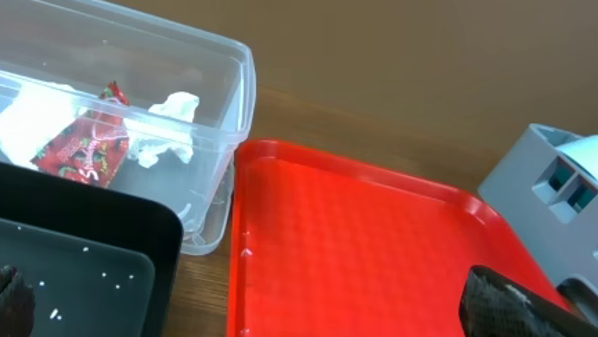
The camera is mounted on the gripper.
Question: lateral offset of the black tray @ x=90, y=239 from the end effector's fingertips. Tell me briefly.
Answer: For the black tray: 0.108 m to the left.

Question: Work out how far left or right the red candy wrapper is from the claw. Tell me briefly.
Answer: About 0.117 m to the left.

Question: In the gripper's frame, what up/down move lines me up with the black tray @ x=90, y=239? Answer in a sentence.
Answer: It's 0.131 m down in the gripper's frame.

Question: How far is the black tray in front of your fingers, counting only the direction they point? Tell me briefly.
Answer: Estimated 0.173 m.

